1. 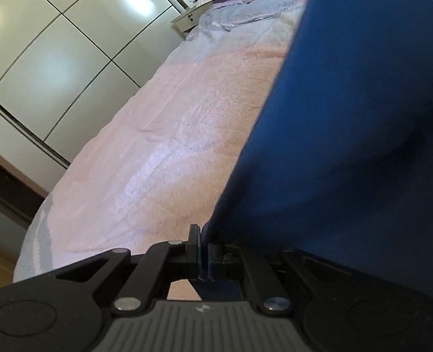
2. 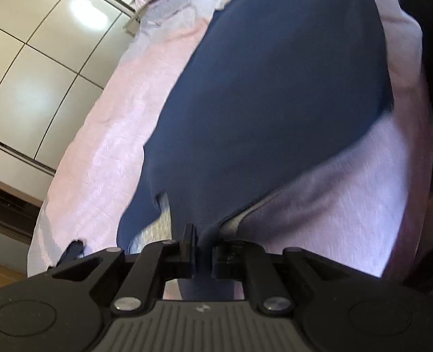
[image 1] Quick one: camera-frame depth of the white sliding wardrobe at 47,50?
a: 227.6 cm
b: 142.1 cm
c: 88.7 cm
b
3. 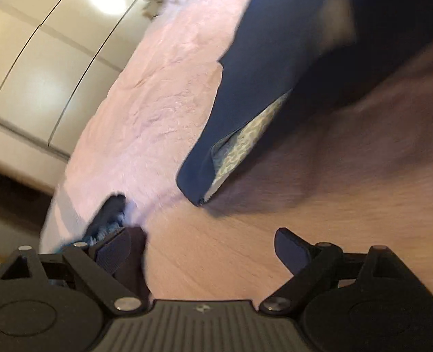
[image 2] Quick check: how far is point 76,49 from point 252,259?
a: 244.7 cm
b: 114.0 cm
a
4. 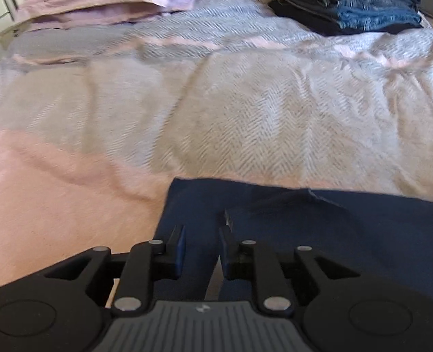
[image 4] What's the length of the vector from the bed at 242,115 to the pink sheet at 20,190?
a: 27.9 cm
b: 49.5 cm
a
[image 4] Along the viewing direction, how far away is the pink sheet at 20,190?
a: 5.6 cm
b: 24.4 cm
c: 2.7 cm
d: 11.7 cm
b
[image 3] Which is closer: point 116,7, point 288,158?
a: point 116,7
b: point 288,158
b
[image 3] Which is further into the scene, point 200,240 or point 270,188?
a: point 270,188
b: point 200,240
b
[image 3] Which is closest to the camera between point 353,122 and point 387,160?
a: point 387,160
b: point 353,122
a
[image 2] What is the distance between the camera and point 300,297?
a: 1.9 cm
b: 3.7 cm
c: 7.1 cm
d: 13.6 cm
c
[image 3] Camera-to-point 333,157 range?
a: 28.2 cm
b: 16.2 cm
b
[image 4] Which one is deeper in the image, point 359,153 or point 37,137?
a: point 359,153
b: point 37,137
b
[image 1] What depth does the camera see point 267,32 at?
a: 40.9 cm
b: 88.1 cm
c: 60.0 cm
c
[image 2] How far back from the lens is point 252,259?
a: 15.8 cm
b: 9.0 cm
b
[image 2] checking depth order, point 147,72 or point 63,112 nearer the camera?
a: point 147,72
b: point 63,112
a
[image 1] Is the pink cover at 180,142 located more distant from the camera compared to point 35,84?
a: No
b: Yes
a
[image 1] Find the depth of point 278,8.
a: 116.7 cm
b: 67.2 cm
b
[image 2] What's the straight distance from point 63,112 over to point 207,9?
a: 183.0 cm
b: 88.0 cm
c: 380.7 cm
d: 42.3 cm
a
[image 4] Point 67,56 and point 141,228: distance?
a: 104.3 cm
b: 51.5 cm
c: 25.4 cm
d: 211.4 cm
b
